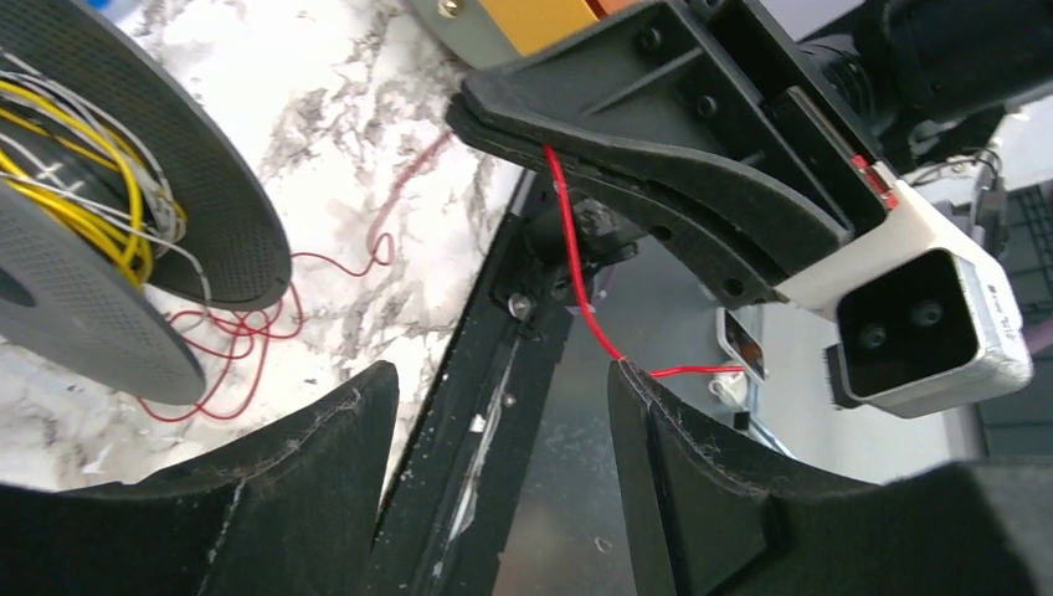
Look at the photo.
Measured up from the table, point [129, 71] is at nineteen centimetres.
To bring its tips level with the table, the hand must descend twenty-eight centimetres.
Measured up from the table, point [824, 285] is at thirty-four centimetres.
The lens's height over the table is thirty-nine centimetres.
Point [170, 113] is eighteen centimetres above the table.
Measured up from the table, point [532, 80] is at thirty centimetres.
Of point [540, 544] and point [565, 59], point [540, 544] is lower.
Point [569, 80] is thirty-one centimetres above the table.
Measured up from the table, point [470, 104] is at twenty-nine centimetres.
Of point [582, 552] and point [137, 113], point [137, 113] is higher.
